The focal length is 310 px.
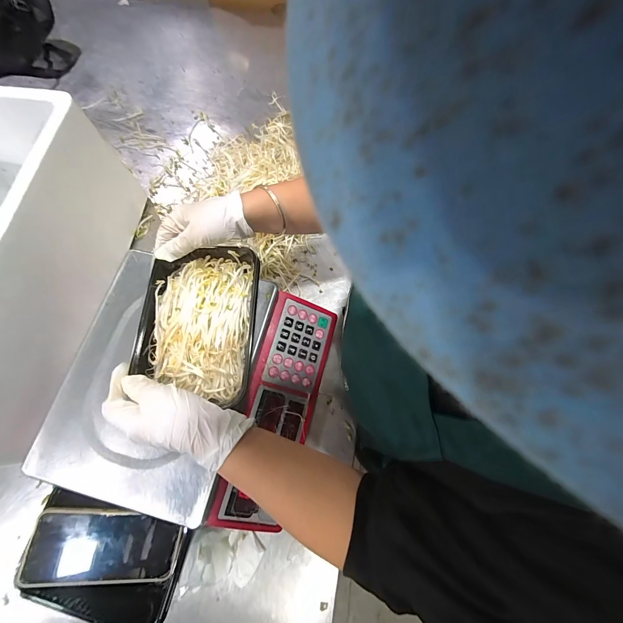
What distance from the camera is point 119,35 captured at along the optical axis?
764 mm

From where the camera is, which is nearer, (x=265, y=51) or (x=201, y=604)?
(x=201, y=604)

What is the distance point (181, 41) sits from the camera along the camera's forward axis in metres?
0.719

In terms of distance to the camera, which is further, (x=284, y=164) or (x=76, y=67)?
(x=76, y=67)

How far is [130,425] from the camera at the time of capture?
26.5 centimetres

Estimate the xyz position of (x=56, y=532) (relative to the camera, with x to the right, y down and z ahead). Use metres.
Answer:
(-0.298, 0.259, 0.359)

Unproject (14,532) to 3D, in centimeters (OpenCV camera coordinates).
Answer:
(-40.1, 29.8, 41.3)

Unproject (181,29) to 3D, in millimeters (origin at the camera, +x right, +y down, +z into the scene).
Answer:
(-312, -679, 736)

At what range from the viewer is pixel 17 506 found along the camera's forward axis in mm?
424

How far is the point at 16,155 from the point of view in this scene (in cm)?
49.5

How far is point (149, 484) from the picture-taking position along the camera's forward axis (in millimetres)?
340

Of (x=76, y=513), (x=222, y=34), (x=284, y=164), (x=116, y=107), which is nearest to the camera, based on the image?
(x=76, y=513)

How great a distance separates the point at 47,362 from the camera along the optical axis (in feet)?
1.357

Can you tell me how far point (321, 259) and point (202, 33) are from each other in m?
0.675

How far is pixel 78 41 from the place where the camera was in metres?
0.762

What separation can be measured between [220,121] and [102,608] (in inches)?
31.67

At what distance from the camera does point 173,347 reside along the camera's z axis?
0.323 m

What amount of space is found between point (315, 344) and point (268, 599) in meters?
0.330

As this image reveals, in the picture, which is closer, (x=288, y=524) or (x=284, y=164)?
(x=288, y=524)

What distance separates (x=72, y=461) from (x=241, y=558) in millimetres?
244

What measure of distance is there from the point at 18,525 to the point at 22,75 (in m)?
0.937

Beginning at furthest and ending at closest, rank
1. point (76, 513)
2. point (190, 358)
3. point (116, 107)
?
point (116, 107)
point (76, 513)
point (190, 358)

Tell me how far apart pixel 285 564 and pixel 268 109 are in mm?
821
